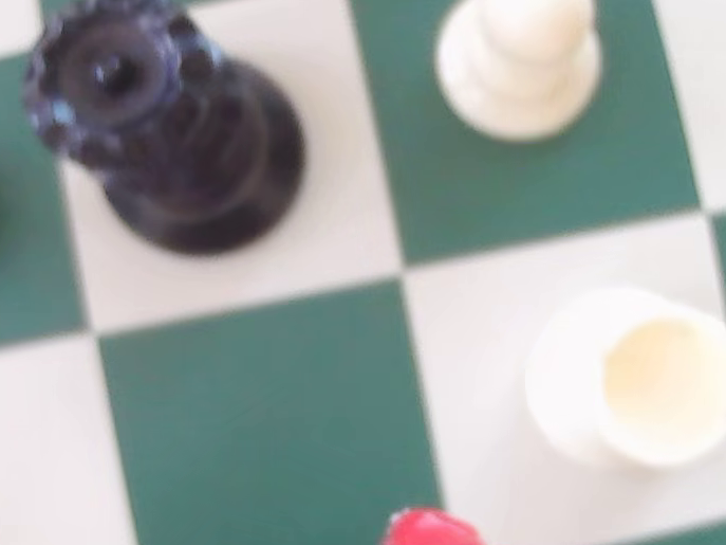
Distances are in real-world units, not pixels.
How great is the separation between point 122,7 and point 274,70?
0.049m

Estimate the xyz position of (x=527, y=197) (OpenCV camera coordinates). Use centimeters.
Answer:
(2.0, -0.9, 15.4)

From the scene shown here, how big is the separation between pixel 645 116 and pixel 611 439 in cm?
4.7

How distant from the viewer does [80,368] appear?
154mm

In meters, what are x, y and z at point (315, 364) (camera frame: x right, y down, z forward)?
(-0.006, 0.011, 0.153)

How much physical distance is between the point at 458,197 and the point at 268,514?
0.143 feet

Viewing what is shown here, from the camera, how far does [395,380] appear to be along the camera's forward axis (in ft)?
0.499

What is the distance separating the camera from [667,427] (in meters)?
0.123

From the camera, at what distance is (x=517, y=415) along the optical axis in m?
0.151

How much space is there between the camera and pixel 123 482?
15.3 cm

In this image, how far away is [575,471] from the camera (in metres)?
0.151

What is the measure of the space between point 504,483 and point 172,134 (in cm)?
6.2

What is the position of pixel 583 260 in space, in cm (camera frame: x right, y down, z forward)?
(2.6, -0.1, 15.3)

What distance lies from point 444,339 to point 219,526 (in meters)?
0.034

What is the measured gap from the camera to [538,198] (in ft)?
0.504

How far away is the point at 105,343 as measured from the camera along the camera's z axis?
0.505 ft

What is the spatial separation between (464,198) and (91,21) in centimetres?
5.9

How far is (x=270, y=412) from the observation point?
0.500 ft
